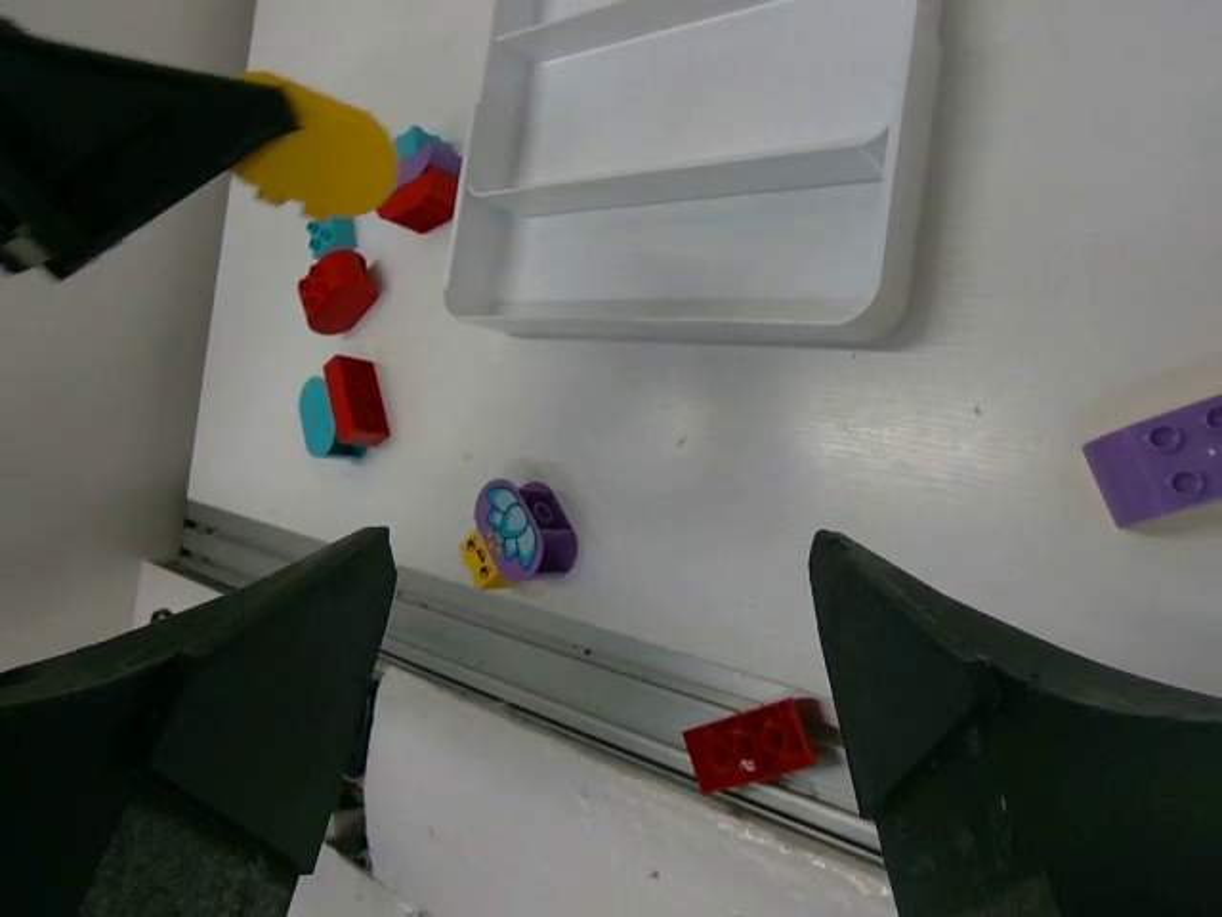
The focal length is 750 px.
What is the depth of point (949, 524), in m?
0.316
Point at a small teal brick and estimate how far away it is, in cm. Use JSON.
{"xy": [333, 237], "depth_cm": 57.6}
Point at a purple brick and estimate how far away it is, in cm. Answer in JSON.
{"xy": [1156, 469], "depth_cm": 24.3}
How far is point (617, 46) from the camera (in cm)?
44.3
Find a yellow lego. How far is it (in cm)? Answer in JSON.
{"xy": [485, 577], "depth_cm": 43.3}
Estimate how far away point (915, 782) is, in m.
0.096
